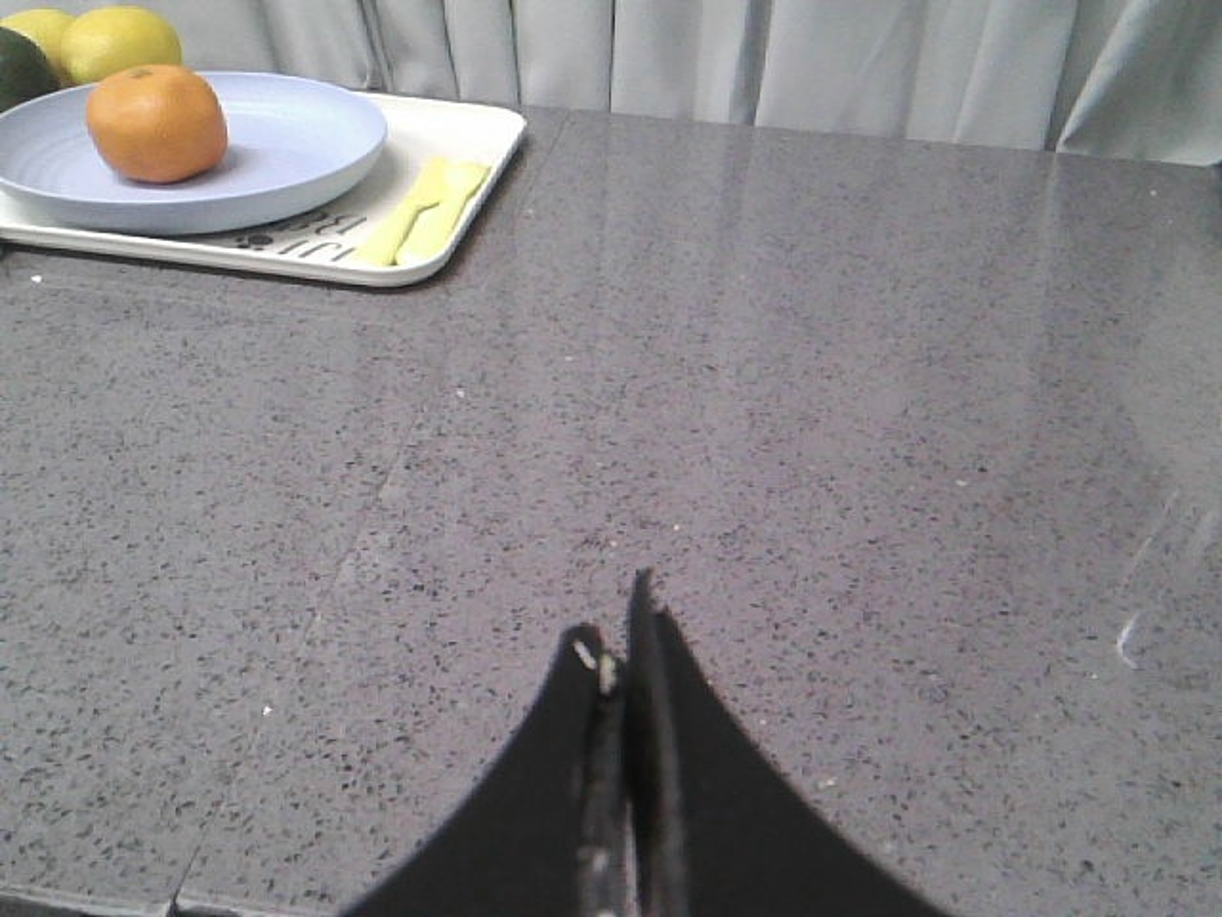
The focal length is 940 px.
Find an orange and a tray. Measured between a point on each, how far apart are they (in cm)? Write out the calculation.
Orange: at (155, 115), depth ≈ 51.8 cm
Tray: at (312, 247), depth ≈ 51.1 cm
Gap in the image plane ≈ 11.3 cm
Depth gap = 51.8 - 51.1 = 0.7 cm
Straight-line distance = √(gap in the image plane² + depth gap²) = √(11.3² + 0.7²) = 11.3 cm
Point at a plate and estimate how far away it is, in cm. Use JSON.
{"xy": [308, 138], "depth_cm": 64.4}
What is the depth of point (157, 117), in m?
0.52
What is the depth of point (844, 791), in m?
0.27
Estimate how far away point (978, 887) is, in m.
0.25
